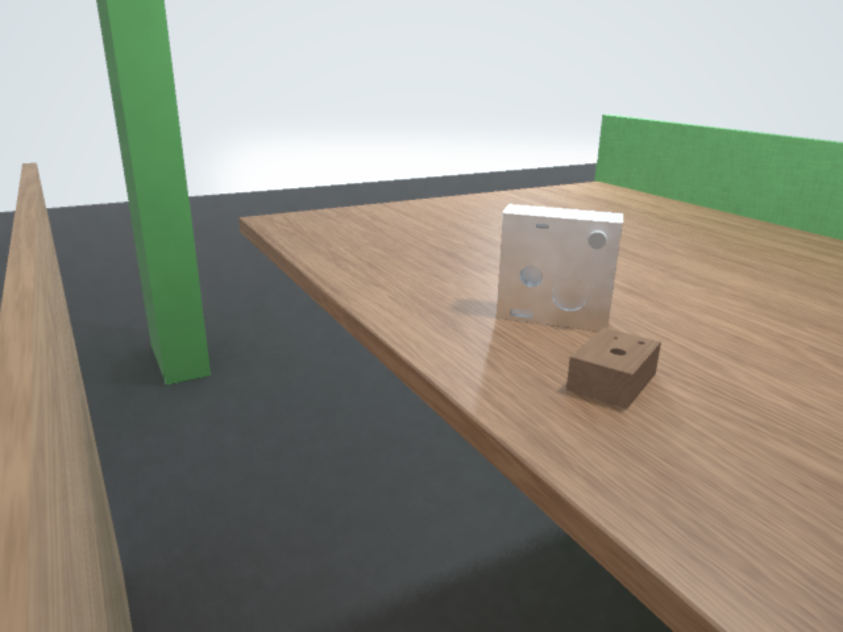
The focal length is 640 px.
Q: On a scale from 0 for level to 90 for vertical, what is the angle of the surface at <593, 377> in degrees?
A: 90
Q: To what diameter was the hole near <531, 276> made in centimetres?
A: 2.6
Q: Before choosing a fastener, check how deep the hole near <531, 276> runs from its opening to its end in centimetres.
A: 1.7
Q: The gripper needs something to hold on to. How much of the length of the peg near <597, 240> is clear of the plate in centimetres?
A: 0.8
